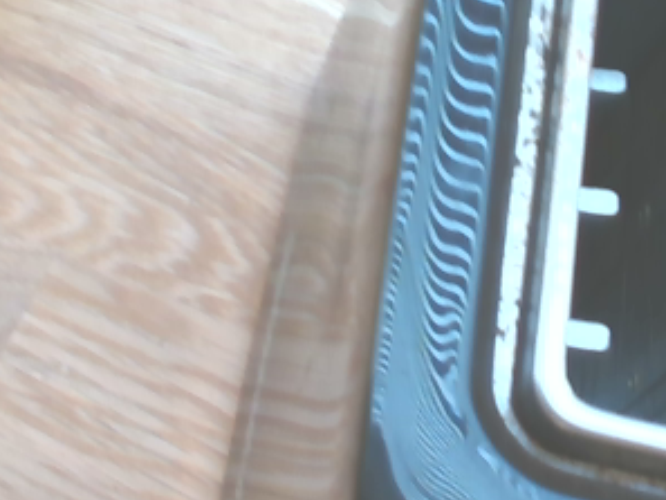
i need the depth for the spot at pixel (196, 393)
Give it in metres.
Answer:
0.308
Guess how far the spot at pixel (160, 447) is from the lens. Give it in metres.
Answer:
0.300
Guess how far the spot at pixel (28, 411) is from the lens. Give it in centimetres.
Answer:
29.7
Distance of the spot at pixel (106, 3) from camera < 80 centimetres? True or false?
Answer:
true
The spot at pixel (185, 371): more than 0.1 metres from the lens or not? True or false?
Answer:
true
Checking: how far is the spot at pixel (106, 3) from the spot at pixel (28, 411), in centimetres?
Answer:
11.1
